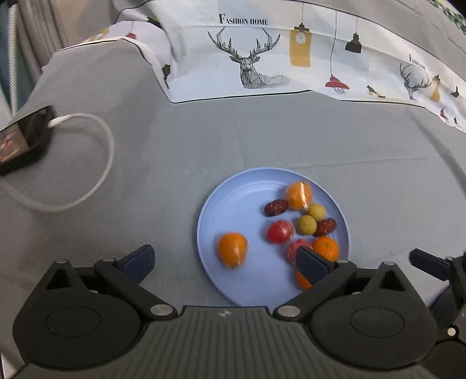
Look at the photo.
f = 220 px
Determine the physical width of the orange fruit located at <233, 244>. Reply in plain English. Around 3.2 cm, I'd say.
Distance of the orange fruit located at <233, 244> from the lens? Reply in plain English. Maybe 23.2 cm.
